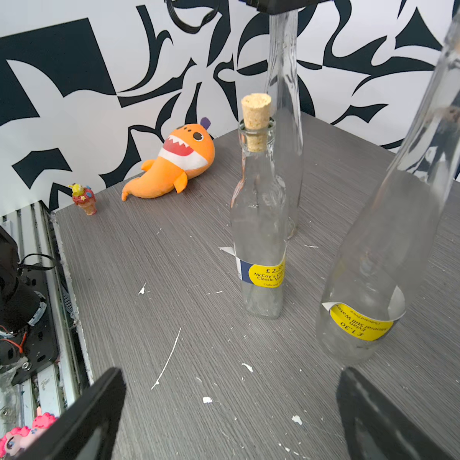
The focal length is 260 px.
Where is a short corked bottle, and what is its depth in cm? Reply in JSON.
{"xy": [260, 223], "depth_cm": 24.2}
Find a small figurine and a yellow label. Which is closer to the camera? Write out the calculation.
Small figurine: pixel (86, 196), depth ≈ 53.4 cm
Yellow label: pixel (360, 324), depth ≈ 23.5 cm
Depths: 23.5 < 53.4
Closer to the camera: yellow label
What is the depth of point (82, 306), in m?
0.411
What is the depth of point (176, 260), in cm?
45.1
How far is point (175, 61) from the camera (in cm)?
61.7
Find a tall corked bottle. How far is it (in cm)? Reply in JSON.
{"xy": [395, 223], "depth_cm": 17.6}
